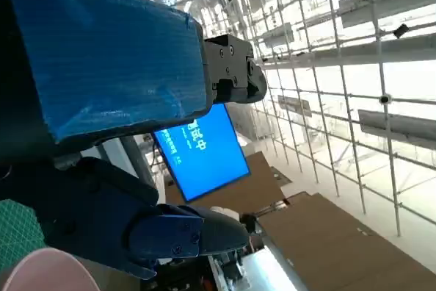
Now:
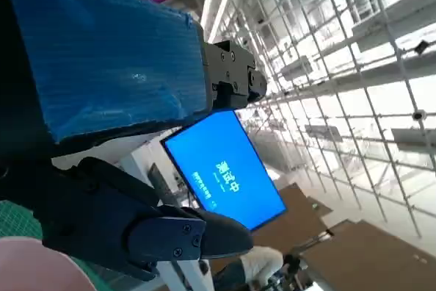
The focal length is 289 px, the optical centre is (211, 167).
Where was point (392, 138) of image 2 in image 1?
[357, 119]
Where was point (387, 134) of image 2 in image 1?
[354, 115]
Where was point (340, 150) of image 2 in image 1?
[308, 124]
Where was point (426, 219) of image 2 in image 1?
[373, 197]
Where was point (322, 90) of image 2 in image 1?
[300, 62]
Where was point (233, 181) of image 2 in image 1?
[200, 139]
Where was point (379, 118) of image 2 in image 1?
[349, 98]
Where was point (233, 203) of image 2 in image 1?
[198, 161]
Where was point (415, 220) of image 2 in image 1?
[364, 197]
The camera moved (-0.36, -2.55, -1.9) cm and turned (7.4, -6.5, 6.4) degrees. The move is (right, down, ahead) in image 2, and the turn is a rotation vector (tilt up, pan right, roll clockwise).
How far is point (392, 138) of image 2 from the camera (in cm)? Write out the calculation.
Same point in image 1: (357, 119)
Lens distortion: small
Corrected for the turn = (357, 119) rotated by (-7.4, 6.5, -6.4) degrees = (393, 136)
Shift in y = 136 - 138 = -2 px, too small to triangulate
Estimated depth ~ 315.6 cm
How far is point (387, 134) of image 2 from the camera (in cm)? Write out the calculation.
Same point in image 1: (354, 115)
Lens distortion: small
Corrected for the turn = (354, 115) rotated by (-7.4, 6.5, -6.4) degrees = (389, 133)
Shift in x = 389 - 387 = 2 px, too small to triangulate
Estimated depth ~ 321.4 cm
